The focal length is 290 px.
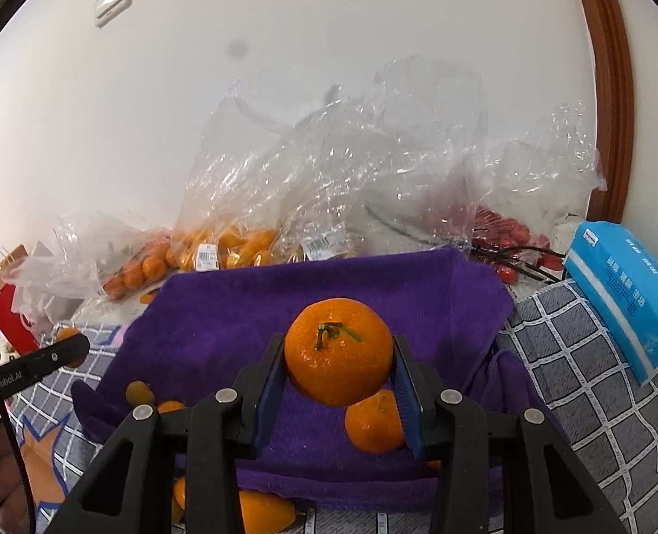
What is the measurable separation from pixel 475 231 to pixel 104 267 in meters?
0.460

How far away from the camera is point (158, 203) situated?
42.8 cm

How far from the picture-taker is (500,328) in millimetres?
173

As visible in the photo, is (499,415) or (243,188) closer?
(499,415)

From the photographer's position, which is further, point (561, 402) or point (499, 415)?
point (561, 402)

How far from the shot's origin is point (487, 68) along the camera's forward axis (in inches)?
10.94

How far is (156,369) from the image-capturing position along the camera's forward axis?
0.228m

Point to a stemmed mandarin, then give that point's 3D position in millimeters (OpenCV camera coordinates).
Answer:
(338,350), at (3, 28, 95)

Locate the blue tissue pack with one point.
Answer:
(631,297)

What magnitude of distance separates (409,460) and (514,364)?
88mm

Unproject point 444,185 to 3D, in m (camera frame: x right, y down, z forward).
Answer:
(0.101, -0.072, 0.229)

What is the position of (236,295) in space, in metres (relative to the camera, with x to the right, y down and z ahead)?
(-0.100, 0.030, 0.296)

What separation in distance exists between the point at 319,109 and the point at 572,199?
394mm

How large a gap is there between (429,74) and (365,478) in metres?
0.266

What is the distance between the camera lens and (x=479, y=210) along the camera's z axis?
31.2 centimetres

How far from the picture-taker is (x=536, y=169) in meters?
0.278

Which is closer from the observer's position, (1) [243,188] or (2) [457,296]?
(2) [457,296]

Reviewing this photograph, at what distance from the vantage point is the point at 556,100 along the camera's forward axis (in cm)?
27.6

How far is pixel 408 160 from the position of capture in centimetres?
22.8
